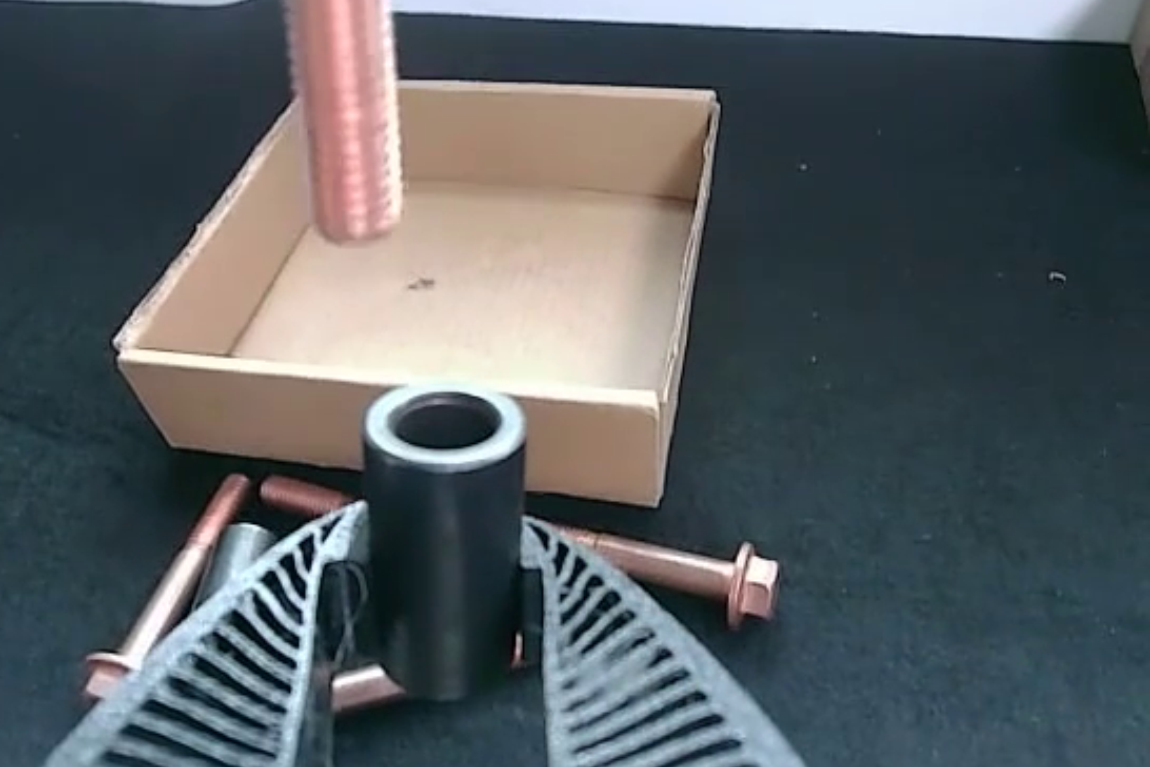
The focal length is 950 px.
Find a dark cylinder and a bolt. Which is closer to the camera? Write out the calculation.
Dark cylinder: pixel (426, 650), depth ≈ 12.2 cm
Bolt: pixel (226, 502), depth ≈ 26.9 cm
Depths: 12.2 < 26.9
Closer to the camera: dark cylinder
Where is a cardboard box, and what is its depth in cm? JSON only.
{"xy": [533, 274], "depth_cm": 34.2}
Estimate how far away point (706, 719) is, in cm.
9.4
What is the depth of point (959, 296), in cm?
32.0
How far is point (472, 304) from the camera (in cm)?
33.4
